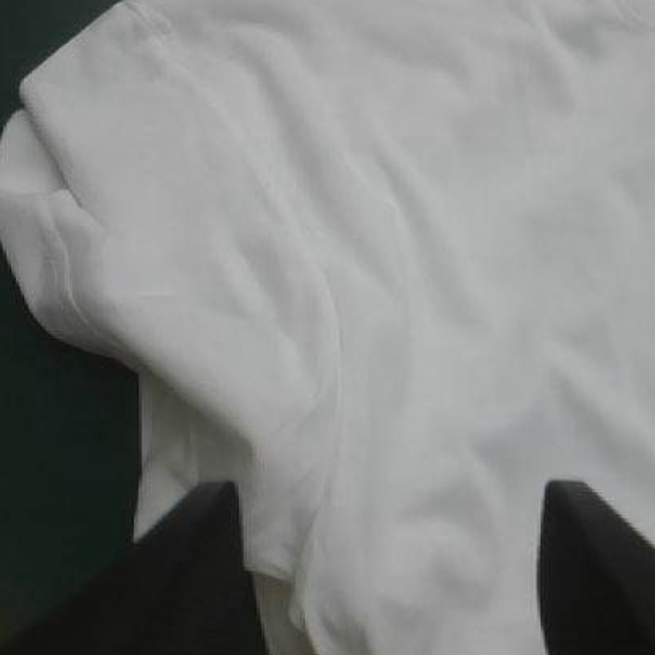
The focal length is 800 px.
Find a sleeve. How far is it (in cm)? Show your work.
Position in the image: (158, 254)
Endpoints: (115, 357), (292, 215)
Span in pixels = √((292 − 115)² + (357 − 215)²) = 227 px
Real span ≈ 7.5 cm
Distance = focal length × real span ÷ span in pixels = 800 × 7.5 ÷ 227 = 26.4 cm
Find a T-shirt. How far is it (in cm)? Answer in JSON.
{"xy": [426, 250], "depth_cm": 28.7}
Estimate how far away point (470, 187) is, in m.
0.296
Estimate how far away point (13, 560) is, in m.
0.250
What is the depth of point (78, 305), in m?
0.244
